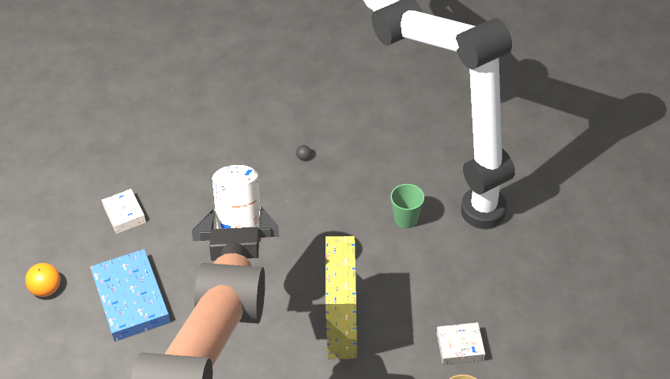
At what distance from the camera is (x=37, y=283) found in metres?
2.268

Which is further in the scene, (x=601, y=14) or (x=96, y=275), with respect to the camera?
(x=601, y=14)

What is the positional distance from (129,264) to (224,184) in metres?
0.436

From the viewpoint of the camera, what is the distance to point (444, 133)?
8.521 ft

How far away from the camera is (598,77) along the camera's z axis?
8.891ft

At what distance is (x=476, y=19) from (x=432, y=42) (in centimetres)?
72.5

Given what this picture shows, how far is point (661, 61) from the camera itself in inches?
108.04

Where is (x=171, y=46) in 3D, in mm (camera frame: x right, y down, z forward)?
(-424, -370, 2810)

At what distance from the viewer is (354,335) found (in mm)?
2137

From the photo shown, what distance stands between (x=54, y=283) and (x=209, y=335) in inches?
29.85

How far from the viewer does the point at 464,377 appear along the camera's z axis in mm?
2148

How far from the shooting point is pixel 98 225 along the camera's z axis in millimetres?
2437

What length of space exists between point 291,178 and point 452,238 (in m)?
0.402

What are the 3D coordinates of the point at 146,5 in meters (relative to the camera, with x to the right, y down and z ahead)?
(-0.508, -0.495, 2.916)

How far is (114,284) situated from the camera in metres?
2.290

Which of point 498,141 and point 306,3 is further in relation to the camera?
point 306,3

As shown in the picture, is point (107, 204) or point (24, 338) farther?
point (107, 204)
